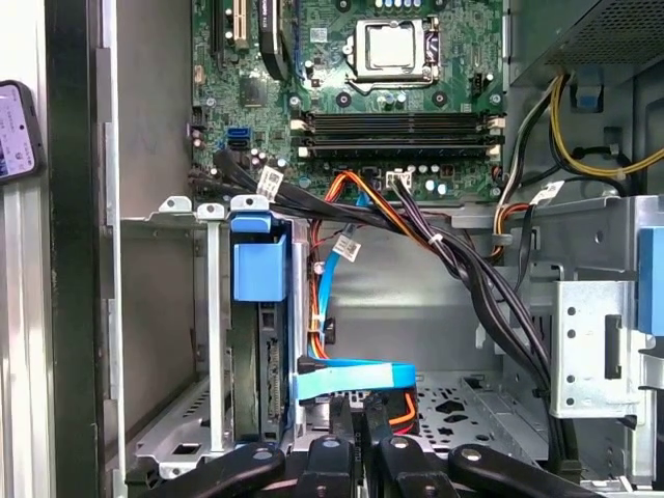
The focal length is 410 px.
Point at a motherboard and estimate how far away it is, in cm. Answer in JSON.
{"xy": [379, 88], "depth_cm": 32.1}
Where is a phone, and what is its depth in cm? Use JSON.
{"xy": [22, 147], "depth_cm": 33.3}
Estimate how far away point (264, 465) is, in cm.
10.1
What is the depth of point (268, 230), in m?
0.184
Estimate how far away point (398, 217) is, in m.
0.268
